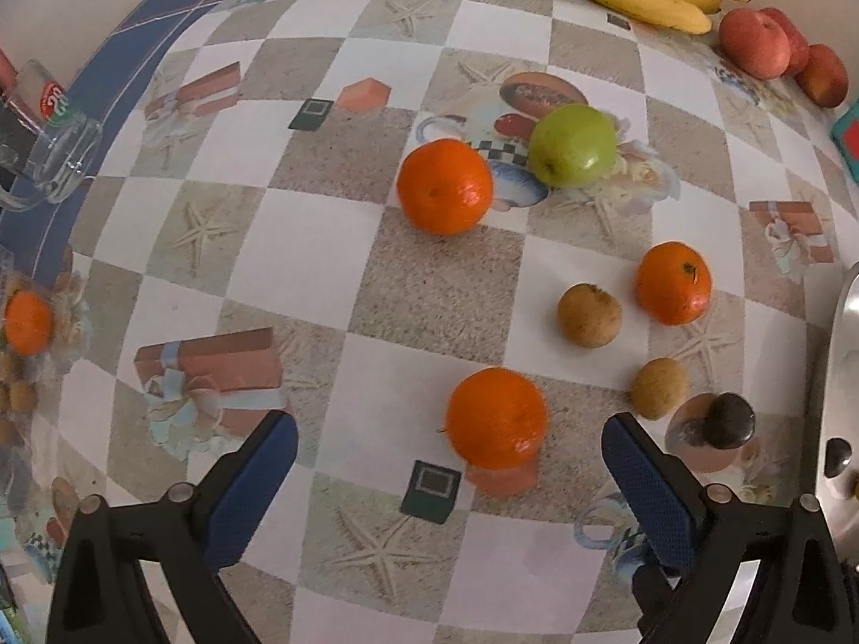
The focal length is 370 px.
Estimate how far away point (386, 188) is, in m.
0.174
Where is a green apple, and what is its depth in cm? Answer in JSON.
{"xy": [574, 143], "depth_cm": 14.4}
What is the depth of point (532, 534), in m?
0.134
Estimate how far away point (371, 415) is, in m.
0.147
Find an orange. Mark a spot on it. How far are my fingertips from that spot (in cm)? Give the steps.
Where the fingertips would meet: pixel (446, 401), depth ≈ 13.1 cm
Orange: pixel (446, 184), depth ≈ 13.8 cm
Ahead = object depth - fingertip depth = 13.8 - 13.1 = 0.7 cm
Right of the fingertips ≈ 0.0 cm
Down from the fingertips ≈ -8.0 cm
Total distance = sqrt(ahead^2 + right^2 + down^2) = sqrt(0.7^2 + 0.0^2 + (-8.0)^2) = 8.0 cm
